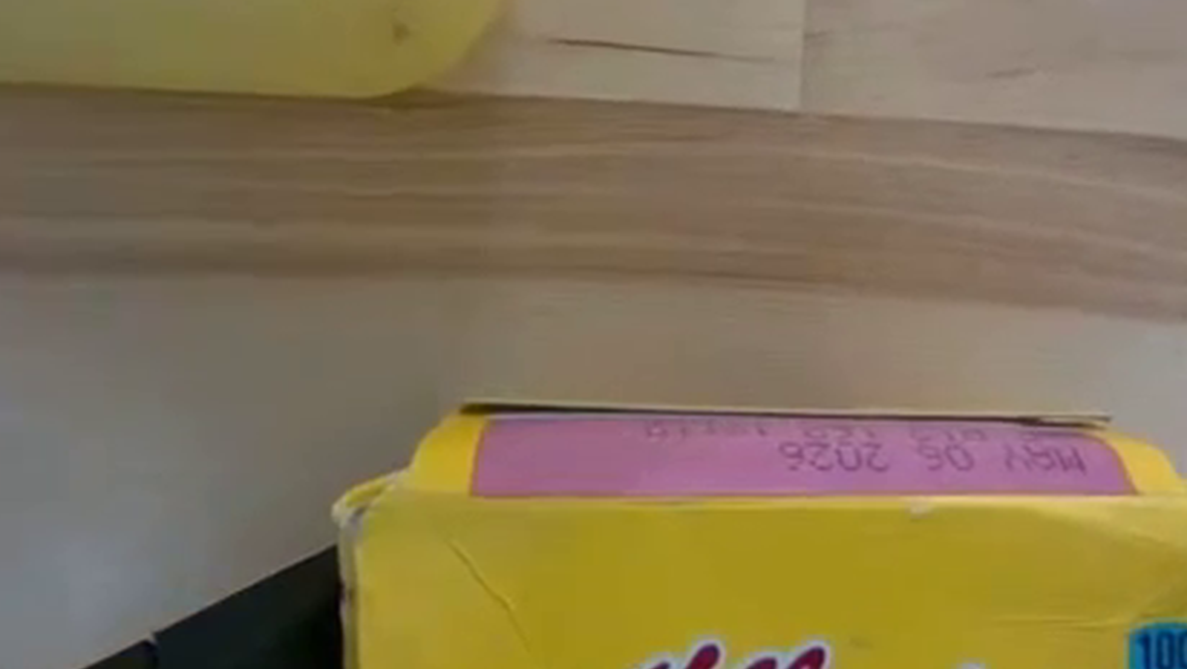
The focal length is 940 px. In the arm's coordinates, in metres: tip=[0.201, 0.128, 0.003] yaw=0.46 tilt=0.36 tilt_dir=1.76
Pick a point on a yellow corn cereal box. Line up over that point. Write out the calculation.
Yellow corn cereal box: pixel (785, 667)
Going straight down, the gripper lands at: (763, 564)
Offset right in the image ≈ -0.004 m
Offset up in the image ≈ -0.002 m
Image right, in the arm's axes = (cos(yaw), sin(yaw)) = (cos(0.46), sin(0.46)) = (0.896, 0.444)
Image up, in the arm's axes = (-sin(yaw), cos(yaw)) = (-0.444, 0.896)
Move = offset right * image right + offset up * image up = -0.004 * (0.896, 0.444) + (-0.002) * (-0.444, 0.896) = (-0.003, -0.004) m
Target = tip + move = (0.201, 0.128) + (-0.003, -0.004) = (0.198, 0.124) m
Length of the move = sqrt((-0.003)^2 + (-0.004)^2) = 0.005 m
Lined up already (within 0.02 m)? 0.005 < 0.02, so yes
